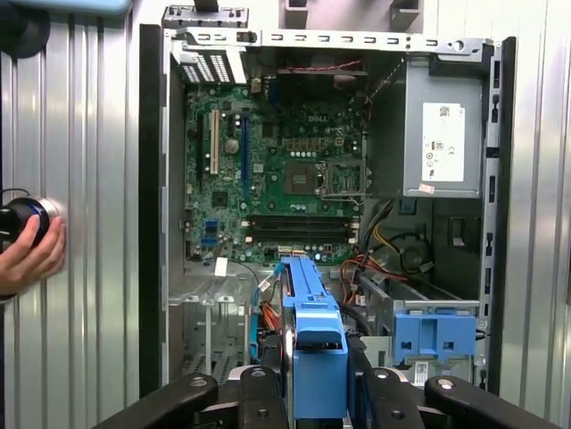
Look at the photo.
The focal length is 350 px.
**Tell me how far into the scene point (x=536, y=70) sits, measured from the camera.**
Approx. 50.8 centimeters.

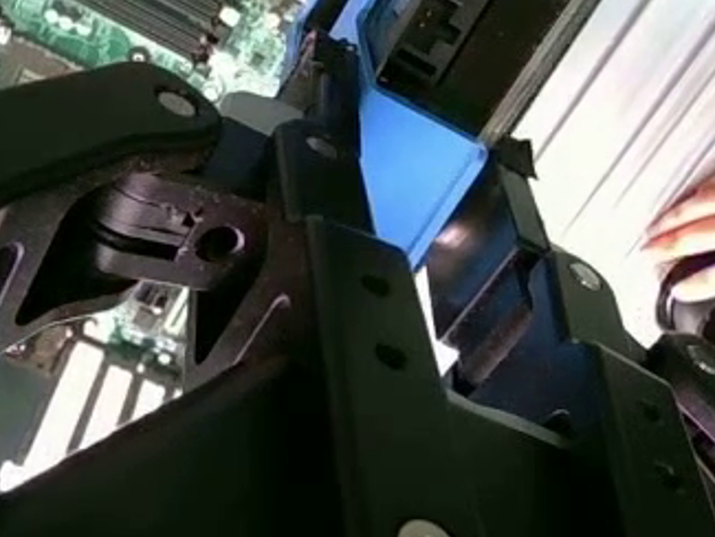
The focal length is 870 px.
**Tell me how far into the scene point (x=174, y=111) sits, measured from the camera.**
Approx. 10.6 centimeters.

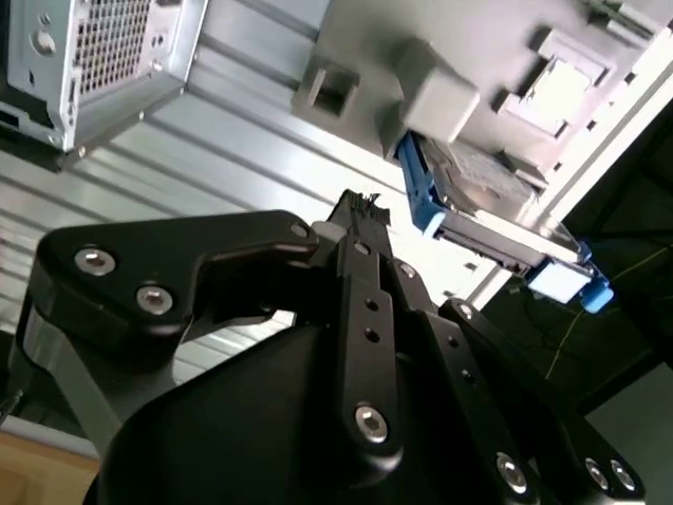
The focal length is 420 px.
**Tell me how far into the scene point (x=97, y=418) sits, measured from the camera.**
Approx. 6.5 centimeters.

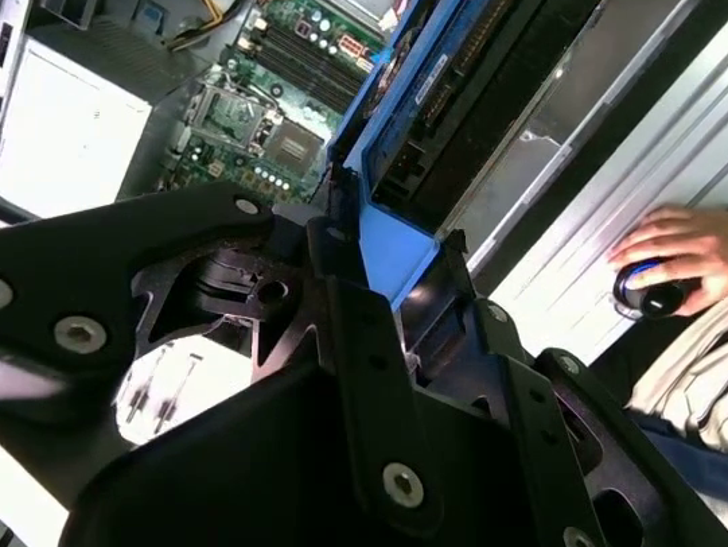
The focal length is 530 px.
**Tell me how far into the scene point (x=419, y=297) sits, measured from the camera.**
Approx. 14.5 centimeters.

